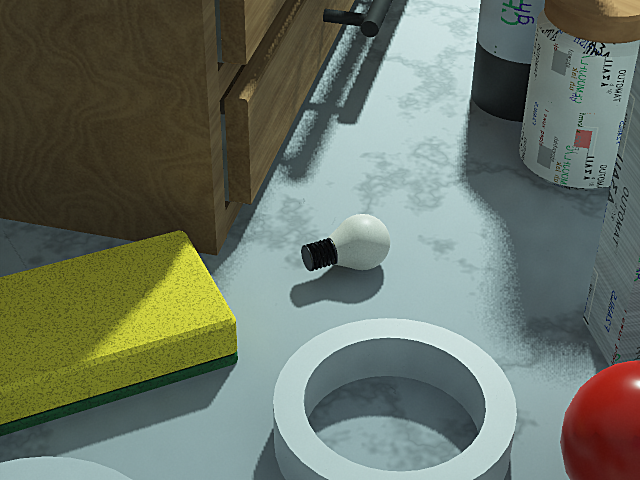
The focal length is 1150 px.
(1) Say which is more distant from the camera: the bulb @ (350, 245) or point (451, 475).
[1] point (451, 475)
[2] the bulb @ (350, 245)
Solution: 2
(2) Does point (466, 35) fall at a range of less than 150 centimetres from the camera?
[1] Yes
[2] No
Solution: 1
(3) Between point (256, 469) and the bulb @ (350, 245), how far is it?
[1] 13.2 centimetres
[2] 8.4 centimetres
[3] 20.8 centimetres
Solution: 1
